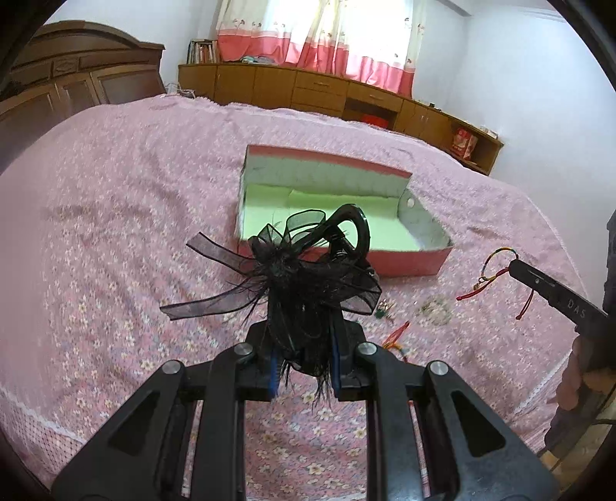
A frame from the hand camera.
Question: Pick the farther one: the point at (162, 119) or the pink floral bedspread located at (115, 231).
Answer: Depth comparison of the point at (162, 119) and the pink floral bedspread located at (115, 231): the farther is the point at (162, 119).

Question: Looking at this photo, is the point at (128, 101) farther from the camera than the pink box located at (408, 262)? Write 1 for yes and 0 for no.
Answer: 1

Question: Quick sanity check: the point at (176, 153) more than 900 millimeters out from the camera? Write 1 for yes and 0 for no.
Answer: 0

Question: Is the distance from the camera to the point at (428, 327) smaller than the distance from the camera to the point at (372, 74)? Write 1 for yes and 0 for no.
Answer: 1

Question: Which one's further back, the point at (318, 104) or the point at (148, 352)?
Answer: Between the point at (318, 104) and the point at (148, 352), the greater distance from the camera belongs to the point at (318, 104).

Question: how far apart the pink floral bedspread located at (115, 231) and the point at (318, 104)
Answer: The point at (318, 104) lies at a distance from the pink floral bedspread located at (115, 231) of about 2181 millimeters.

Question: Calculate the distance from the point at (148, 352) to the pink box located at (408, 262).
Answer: The distance of the point at (148, 352) from the pink box located at (408, 262) is about 268 millimeters.

